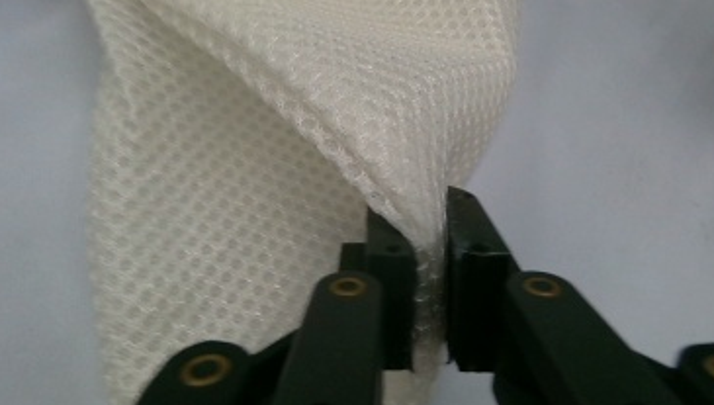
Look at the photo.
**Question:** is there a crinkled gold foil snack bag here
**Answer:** no

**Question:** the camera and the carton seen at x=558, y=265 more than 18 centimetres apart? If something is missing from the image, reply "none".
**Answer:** none

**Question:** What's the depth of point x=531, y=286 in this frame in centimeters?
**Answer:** 6.7

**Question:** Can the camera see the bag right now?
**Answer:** yes

